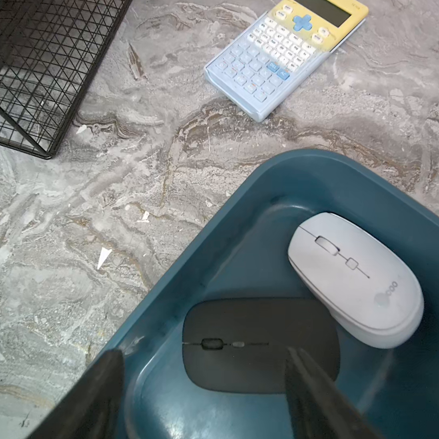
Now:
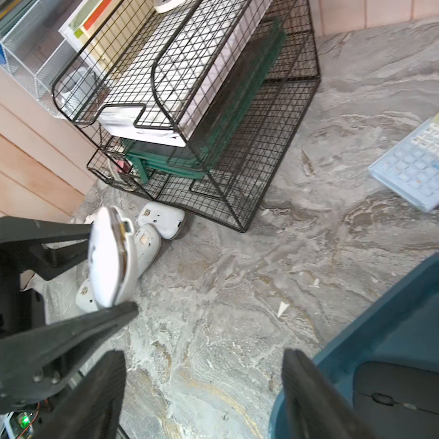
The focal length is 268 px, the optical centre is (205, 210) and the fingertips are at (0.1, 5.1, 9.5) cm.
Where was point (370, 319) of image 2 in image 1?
[198, 249]
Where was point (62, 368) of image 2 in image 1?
out of view
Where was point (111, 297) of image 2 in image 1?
out of view
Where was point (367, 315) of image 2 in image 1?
[195, 244]
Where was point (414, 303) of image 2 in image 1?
[245, 224]
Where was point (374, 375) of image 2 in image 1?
[205, 317]
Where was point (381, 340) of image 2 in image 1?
[213, 273]
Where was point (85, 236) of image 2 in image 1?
out of view
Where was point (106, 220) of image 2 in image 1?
out of view
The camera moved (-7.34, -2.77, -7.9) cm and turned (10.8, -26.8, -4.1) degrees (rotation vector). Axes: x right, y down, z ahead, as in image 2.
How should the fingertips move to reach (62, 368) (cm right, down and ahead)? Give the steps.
Match in image 1: out of view, so can't triangulate
Depth ≈ 15.8 cm
Right of the camera ≈ -8.4 cm
Down from the camera ≈ 8.7 cm
From the fingertips = (right, down, depth) − fingertips = (-8.4, 8.7, 15.8) − (0.1, 5.1, 9.5) = (-8.5, 3.6, 6.3) cm
Would closing now pinch that exact spot? no
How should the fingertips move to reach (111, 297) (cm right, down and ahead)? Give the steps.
Match in image 1: out of view, so can't triangulate
Depth ≈ 16.7 cm
Right of the camera ≈ -5.9 cm
Down from the camera ≈ 5.0 cm
From the fingertips = (right, down, depth) − fingertips = (-5.9, 5.0, 16.7) − (0.1, 5.1, 9.5) = (-6.0, -0.1, 7.2) cm
Would closing now pinch that exact spot? no
